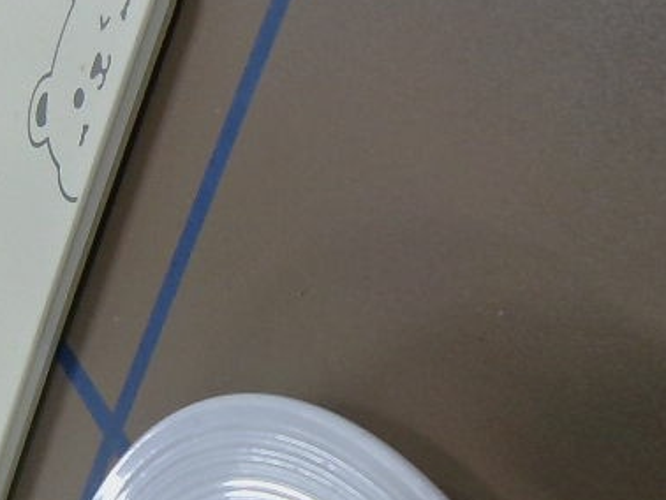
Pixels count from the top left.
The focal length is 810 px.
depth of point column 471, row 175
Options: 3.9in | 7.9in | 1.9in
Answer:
7.9in
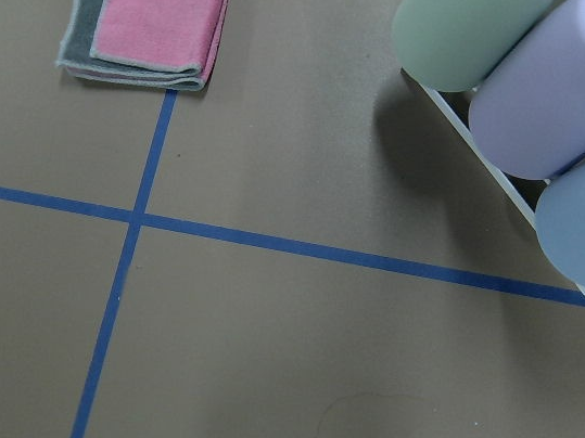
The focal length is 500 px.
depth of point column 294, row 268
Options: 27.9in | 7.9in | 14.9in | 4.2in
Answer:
14.9in
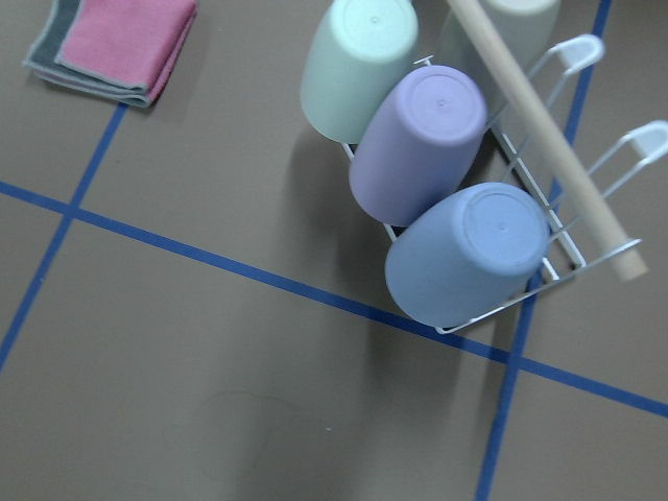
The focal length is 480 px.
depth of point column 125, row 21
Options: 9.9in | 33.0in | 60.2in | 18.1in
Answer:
18.1in
